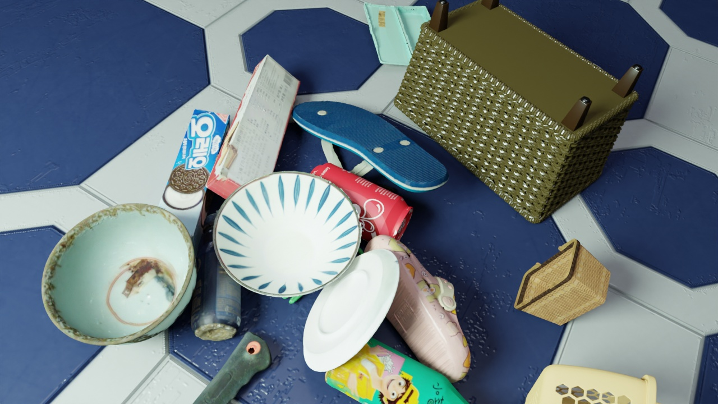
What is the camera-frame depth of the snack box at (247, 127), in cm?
76.3
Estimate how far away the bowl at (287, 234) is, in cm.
64.6
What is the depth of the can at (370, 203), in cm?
70.3
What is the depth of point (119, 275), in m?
0.541
